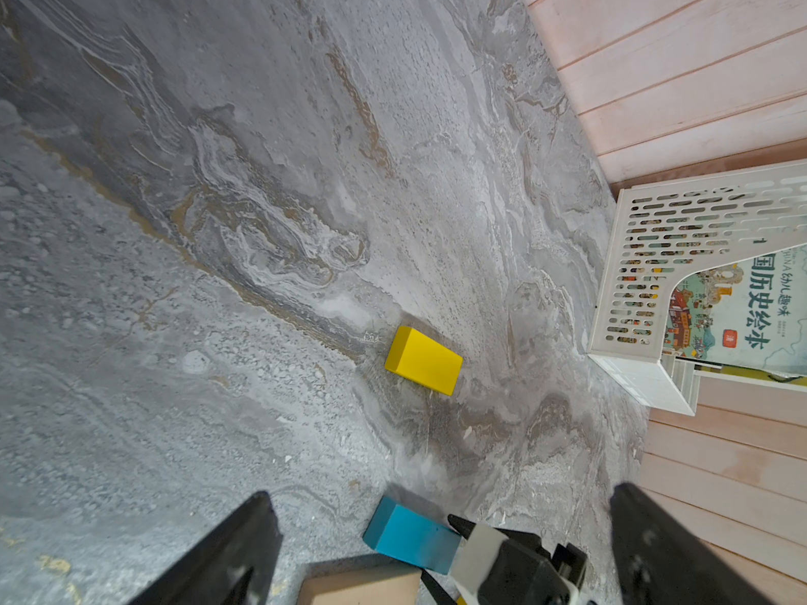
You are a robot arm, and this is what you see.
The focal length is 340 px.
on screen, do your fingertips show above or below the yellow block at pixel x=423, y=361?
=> below
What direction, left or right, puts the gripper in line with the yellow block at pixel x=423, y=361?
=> left
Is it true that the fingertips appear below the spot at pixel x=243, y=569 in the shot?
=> no
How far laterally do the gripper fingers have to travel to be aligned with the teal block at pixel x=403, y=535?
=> left 2.7cm
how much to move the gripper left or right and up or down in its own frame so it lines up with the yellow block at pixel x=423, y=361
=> left 1.4cm / down 5.4cm
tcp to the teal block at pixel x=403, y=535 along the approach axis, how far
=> approx. 8.2cm
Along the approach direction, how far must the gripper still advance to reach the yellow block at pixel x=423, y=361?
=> approx. 13.7cm
